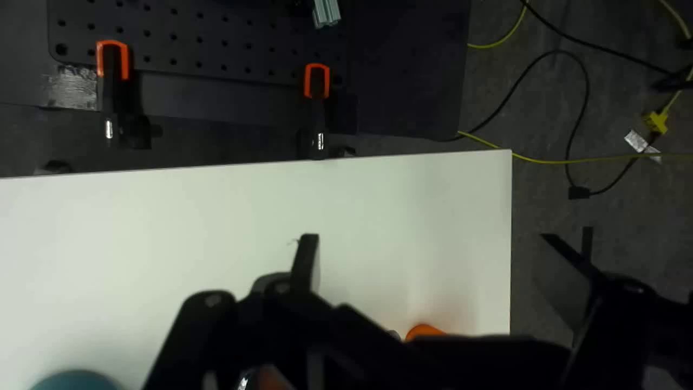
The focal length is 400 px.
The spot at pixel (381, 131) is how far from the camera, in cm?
~50.1 cm

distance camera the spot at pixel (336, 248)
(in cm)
~50.0 cm

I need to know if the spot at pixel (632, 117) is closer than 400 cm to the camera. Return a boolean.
true

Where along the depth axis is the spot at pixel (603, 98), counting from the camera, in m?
~1.516 m

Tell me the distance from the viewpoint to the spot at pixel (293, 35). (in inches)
~17.6 in

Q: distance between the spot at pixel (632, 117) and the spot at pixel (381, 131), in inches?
~60.1 in

